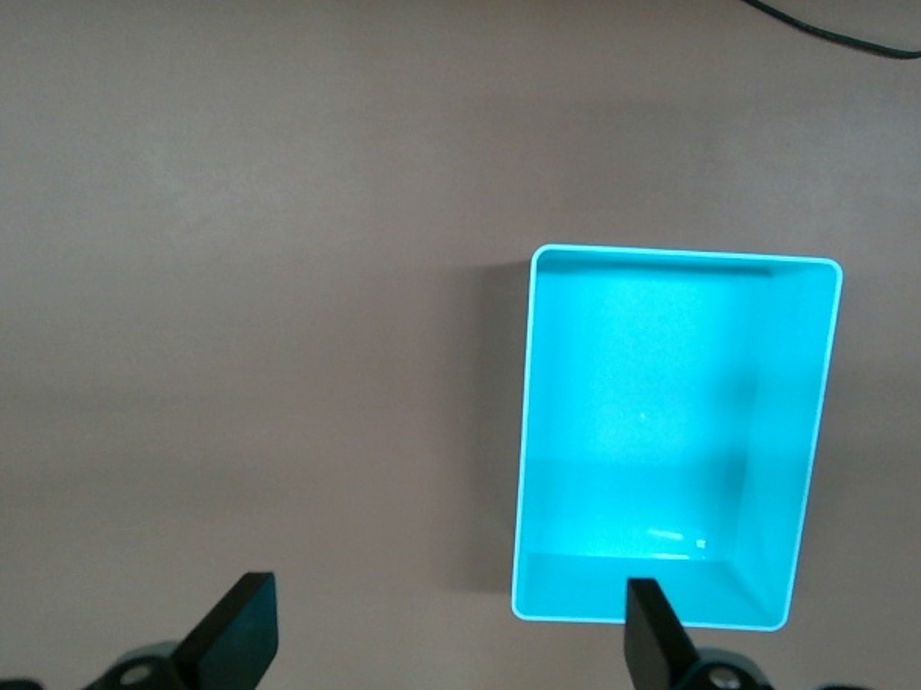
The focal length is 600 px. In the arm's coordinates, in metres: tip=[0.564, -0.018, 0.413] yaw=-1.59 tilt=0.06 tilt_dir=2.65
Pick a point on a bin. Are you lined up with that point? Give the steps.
Bin: pixel (800, 446)
Going straight down, the gripper lands at: (491, 360)
Gap right in the picture ≈ 0.262 m
Gap up in the picture ≈ -0.065 m
Picture right, in the arm's axes = (cos(yaw), sin(yaw)) = (cos(-1.59), sin(-1.59)) = (-0.019, -1.000)
Picture up, in the arm's axes = (-sin(yaw), cos(yaw)) = (1.000, -0.019)
Move = gap right × picture right + gap up × picture up = 0.262 × (-0.019, -1.000) + (-0.065) × (1.000, -0.019) = (-0.070, -0.261) m
New position = tip + move = (0.564, -0.018) + (-0.070, -0.261) = (0.494, -0.279) m
Distance to move = √((-0.070)² + (-0.261)²) = 0.270 m
Lined up (within 0.02 m)? 0.270 ≥ 0.02, so no
